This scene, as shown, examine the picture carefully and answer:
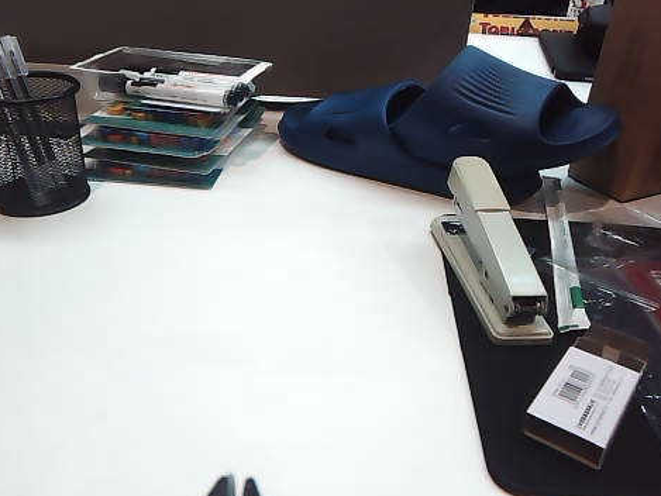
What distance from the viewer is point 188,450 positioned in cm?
31.6

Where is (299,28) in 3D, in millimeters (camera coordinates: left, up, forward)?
(36, 250, 730)

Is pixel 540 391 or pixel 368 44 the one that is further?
pixel 368 44

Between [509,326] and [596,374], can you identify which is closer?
[596,374]

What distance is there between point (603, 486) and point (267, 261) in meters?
0.263

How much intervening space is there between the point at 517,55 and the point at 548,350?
0.815 m

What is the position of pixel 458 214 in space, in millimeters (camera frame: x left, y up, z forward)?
(-111, 29, 564)

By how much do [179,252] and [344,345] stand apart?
16.1 cm

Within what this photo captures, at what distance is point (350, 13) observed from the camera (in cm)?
71.8

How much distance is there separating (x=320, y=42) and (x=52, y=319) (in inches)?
18.40

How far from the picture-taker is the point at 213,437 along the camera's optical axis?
1.061 ft

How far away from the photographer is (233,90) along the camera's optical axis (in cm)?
60.5

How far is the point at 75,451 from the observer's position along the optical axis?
1.018 feet

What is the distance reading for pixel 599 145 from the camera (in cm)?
53.6

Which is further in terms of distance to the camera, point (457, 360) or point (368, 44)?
point (368, 44)

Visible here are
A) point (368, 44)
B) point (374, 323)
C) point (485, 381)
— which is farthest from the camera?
point (368, 44)

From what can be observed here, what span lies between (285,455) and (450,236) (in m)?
0.244

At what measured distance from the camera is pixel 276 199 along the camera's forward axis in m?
0.572

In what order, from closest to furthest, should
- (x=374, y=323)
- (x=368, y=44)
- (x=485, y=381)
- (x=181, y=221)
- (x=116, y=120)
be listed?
(x=485, y=381) < (x=374, y=323) < (x=181, y=221) < (x=116, y=120) < (x=368, y=44)

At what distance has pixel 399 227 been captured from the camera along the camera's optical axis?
21.12 inches

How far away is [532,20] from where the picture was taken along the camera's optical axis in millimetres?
1229

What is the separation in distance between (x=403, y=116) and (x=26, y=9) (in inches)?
18.81

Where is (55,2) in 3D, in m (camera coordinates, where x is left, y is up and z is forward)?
(0.319, 0.285, 0.730)
